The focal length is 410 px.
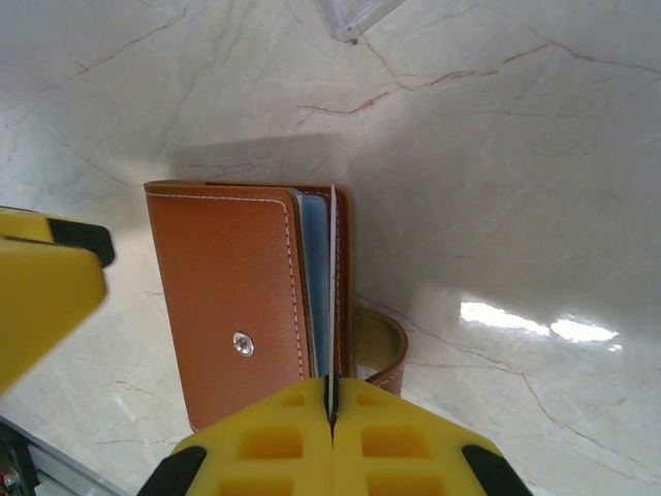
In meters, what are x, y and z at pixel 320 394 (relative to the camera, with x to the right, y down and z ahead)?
(-0.001, 0.029, 0.082)

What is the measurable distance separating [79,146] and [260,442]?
172 millimetres

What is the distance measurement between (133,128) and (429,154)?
0.393 feet

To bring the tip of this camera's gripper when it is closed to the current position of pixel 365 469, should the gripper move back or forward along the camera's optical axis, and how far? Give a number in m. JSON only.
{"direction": "back", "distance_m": 0.036}

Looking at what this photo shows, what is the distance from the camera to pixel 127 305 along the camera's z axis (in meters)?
0.202

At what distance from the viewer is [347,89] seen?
11.6 cm

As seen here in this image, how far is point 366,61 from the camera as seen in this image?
0.111 metres

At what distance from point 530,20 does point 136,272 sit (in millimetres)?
179

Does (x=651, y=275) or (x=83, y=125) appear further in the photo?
(x=83, y=125)

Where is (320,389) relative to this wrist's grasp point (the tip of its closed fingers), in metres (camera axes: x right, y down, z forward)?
(-0.003, -0.006, -0.009)

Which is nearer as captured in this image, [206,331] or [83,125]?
[206,331]

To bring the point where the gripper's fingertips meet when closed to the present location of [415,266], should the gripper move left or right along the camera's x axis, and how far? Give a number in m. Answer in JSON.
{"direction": "right", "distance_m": 0.026}

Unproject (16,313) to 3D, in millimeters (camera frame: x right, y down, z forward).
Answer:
(-67, 14, 86)

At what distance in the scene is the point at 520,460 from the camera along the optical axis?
125mm

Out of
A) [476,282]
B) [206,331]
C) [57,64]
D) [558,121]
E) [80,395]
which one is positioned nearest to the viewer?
[558,121]

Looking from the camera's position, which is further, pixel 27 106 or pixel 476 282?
pixel 27 106

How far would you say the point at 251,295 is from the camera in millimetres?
129

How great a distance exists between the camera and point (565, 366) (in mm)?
110

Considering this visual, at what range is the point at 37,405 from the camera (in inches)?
11.76

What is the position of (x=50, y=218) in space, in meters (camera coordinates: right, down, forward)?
(-0.104, -0.012, 0.151)

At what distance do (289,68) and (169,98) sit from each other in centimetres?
5.3

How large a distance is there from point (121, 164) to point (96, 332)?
106 mm

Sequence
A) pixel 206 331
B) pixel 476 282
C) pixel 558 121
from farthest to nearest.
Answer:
pixel 206 331
pixel 476 282
pixel 558 121

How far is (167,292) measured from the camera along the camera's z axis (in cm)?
15.6

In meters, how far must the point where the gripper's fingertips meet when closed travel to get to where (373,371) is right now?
0.048

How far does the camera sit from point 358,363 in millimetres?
141
